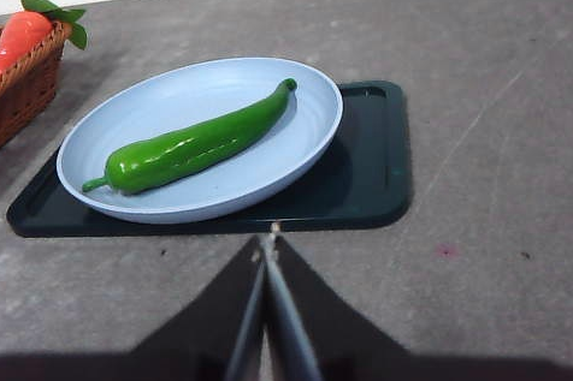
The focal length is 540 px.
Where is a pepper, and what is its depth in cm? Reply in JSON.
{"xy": [190, 148], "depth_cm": 35.5}
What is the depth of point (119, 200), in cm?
34.9
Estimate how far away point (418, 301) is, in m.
0.257
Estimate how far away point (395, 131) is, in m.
0.367
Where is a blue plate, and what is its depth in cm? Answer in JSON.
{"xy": [311, 99], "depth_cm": 39.9}
